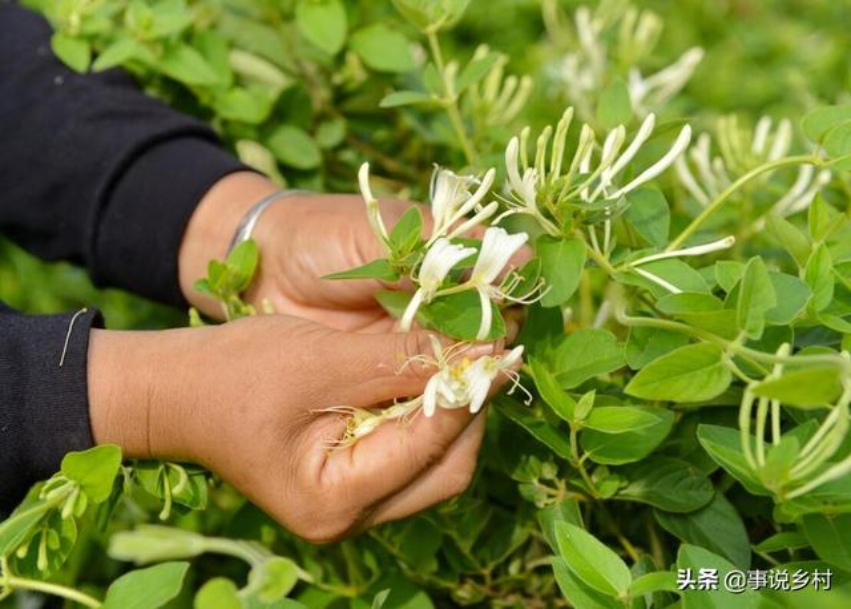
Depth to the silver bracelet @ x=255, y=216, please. 67.2 centimeters
